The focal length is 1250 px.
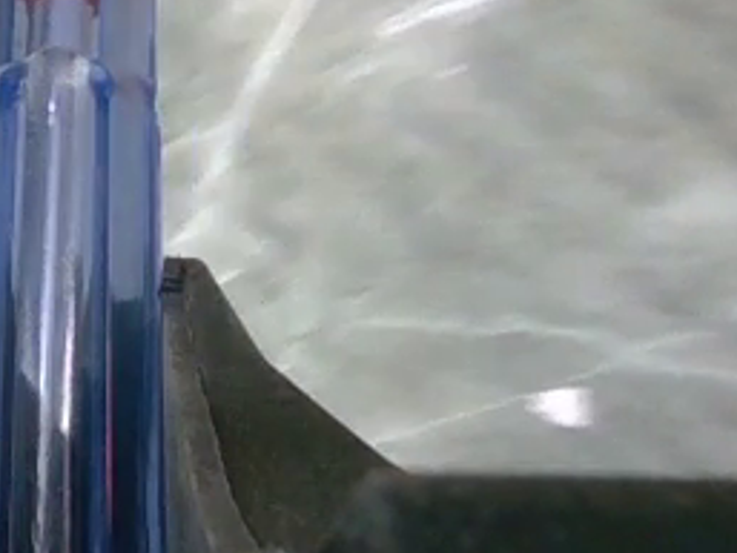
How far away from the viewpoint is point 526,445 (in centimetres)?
26.6

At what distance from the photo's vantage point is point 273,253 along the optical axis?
0.274 m

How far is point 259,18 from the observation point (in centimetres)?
25.7

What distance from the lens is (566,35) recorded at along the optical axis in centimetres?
23.6

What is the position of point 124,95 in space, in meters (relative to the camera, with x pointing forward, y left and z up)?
(0.126, 0.025, 0.019)

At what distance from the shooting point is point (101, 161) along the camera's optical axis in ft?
0.400

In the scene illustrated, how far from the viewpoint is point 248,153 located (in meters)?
0.268

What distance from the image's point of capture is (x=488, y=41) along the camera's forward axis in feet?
0.792

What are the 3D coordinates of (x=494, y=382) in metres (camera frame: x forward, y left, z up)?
(0.264, -0.023, -0.020)

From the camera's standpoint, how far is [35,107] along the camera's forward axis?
0.398 ft

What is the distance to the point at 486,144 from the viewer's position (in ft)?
0.815

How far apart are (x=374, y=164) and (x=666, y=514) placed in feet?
0.733

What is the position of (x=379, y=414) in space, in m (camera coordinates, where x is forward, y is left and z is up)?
(0.276, -0.001, -0.029)
